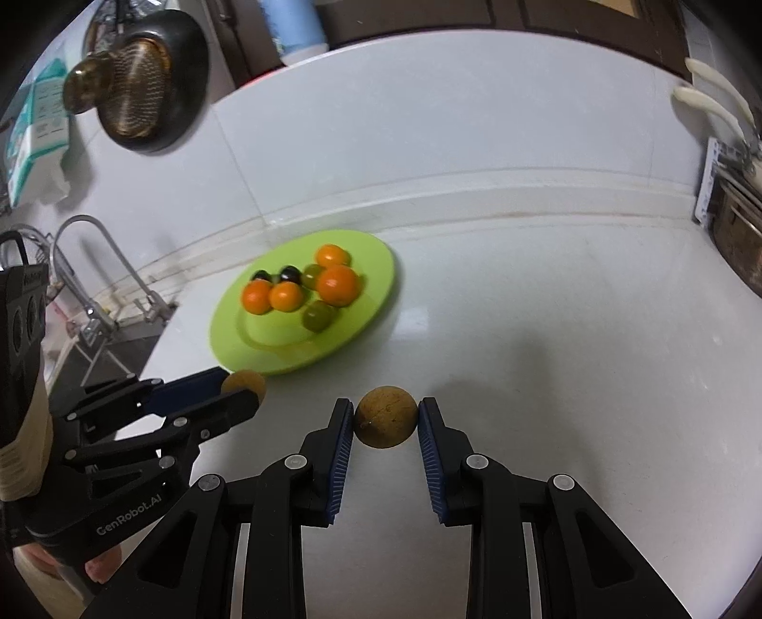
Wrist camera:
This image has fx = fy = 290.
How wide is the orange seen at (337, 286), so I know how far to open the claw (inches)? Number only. 1.5
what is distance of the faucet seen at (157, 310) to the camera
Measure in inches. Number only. 14.9
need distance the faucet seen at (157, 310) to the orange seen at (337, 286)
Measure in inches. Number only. 14.0
